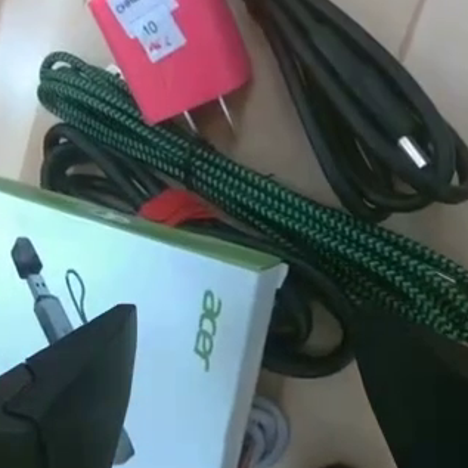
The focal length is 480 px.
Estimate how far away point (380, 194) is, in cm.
12.7
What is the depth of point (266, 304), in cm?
11.6
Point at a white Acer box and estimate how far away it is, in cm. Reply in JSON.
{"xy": [62, 259], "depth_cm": 14.4}
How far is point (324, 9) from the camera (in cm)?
13.4
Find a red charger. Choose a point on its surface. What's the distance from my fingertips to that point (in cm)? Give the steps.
Where the fingertips would meet: pixel (247, 321), depth ~ 10.9 cm
Red charger: pixel (164, 19), depth ~ 13.0 cm
Forward = object depth - fingertip depth = 13.0 - 10.9 = 2.1 cm
Right of the fingertips ~ -2.0 cm
Down from the fingertips ~ -7.8 cm
Straight-line distance = sqrt(forward**2 + right**2 + down**2) = sqrt(2.1**2 + (-2.0)**2 + (-7.8)**2) = 8.3 cm
